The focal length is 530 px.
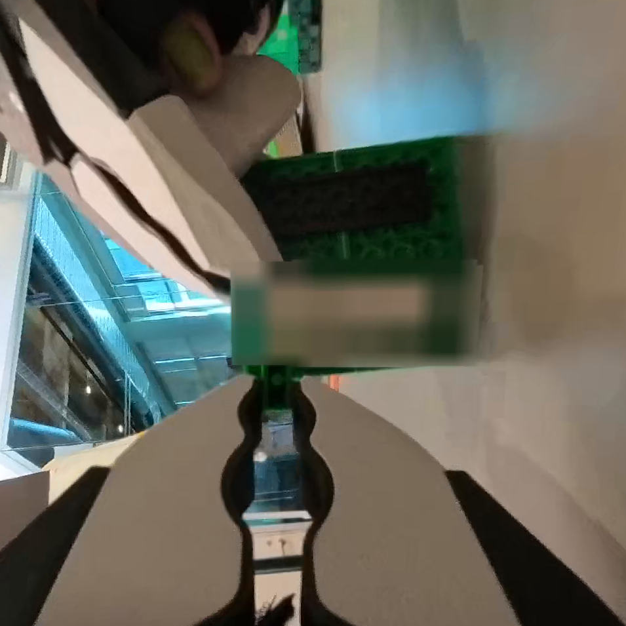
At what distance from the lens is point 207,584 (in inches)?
2.61

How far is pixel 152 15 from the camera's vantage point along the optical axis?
0.15 metres

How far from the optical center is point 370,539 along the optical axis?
0.08 m

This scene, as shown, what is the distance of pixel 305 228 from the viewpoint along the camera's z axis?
0.504ft

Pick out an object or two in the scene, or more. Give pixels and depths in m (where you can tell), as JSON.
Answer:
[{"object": "black block", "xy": [345, 200], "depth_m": 0.155}, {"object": "green brick", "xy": [271, 379]}]

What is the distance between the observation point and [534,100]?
115 millimetres

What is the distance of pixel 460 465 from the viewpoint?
0.533 feet

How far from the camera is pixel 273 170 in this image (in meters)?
0.16

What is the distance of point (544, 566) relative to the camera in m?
0.07
